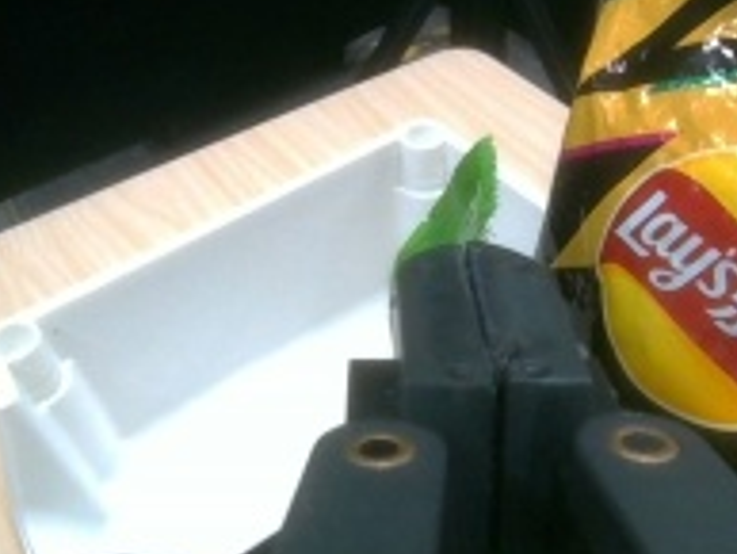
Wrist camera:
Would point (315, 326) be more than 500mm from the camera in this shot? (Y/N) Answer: N
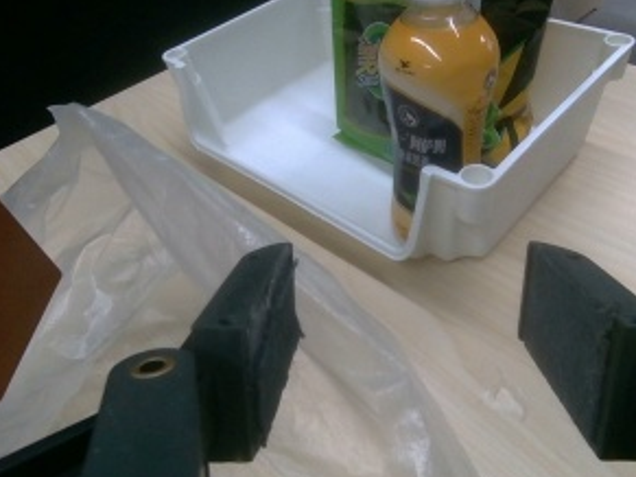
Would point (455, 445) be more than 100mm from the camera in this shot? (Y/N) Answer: Y
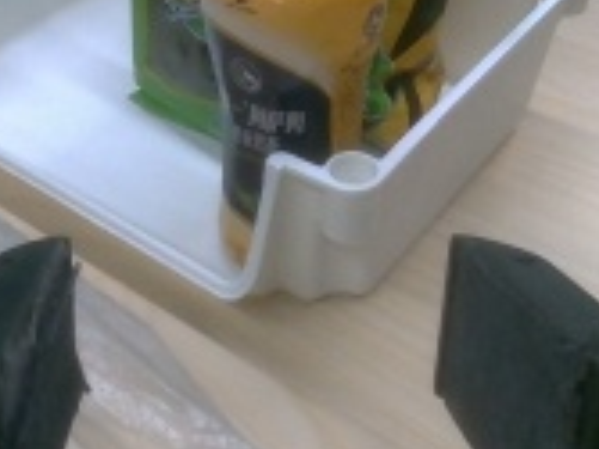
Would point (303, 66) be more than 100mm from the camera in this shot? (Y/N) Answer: Y
